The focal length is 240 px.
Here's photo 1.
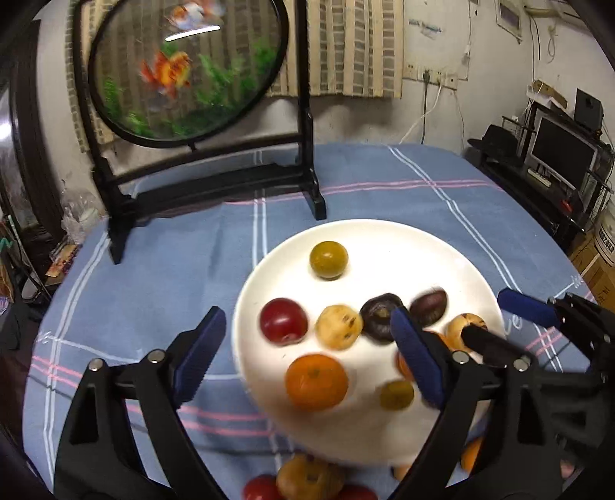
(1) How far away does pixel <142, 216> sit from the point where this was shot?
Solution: Somewhere near 0.331 m.
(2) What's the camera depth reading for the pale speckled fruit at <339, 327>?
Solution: Looks like 0.176 m.
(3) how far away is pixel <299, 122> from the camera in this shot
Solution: Close to 0.321 m.
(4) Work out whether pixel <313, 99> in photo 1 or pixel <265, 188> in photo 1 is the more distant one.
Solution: Looks like pixel <313, 99> in photo 1.
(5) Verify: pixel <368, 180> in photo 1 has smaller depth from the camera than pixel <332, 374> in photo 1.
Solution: no
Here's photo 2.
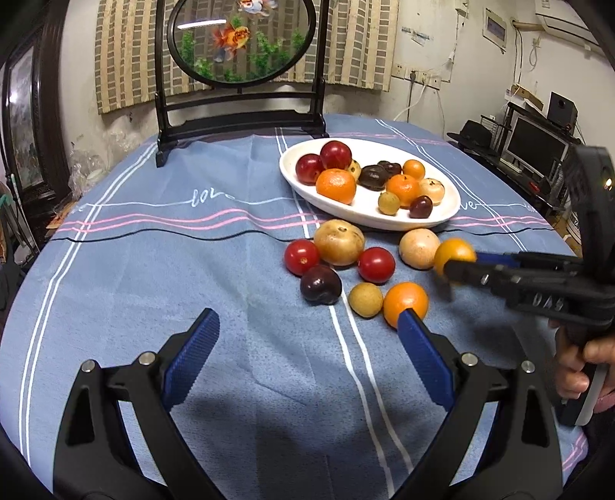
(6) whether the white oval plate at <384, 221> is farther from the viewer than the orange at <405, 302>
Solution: yes
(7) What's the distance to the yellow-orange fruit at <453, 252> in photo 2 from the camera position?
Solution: 0.164 m.
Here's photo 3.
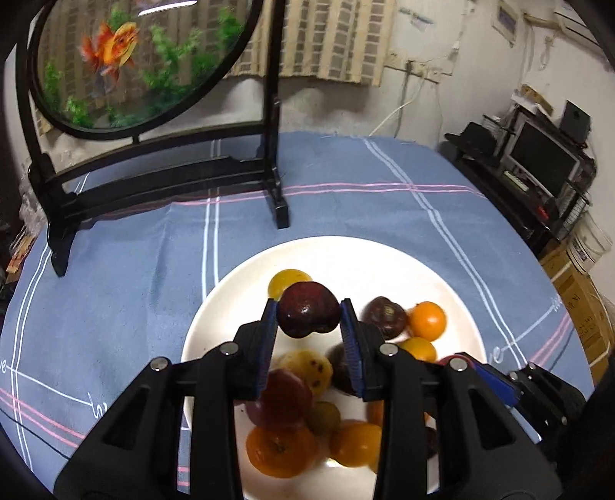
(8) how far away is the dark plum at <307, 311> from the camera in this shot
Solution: It's roughly 0.106 m from the lens.
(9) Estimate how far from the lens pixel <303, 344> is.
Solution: 0.186 m or so.
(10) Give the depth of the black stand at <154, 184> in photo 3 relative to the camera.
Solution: Somewhere near 0.255 m.
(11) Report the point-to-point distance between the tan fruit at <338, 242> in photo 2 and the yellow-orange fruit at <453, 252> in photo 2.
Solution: About 0.098 m, straight-line.
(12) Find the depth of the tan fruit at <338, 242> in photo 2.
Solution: The depth is 0.197 m.
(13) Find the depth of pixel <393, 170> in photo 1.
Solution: 0.426 m.
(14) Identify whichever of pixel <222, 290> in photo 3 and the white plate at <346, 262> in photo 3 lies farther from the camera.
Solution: I think the white plate at <346, 262> in photo 3.
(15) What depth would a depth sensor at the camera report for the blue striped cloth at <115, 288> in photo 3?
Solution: Roughly 0.192 m.
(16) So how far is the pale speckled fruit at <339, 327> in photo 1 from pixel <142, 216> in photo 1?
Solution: I'd say 0.362 m.
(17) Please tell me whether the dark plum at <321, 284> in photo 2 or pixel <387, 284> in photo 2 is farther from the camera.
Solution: Pixel <387, 284> in photo 2 lies farther out.
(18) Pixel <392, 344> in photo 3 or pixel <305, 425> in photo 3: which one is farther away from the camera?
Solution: That's pixel <305, 425> in photo 3.
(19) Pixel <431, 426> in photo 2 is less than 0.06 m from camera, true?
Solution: no
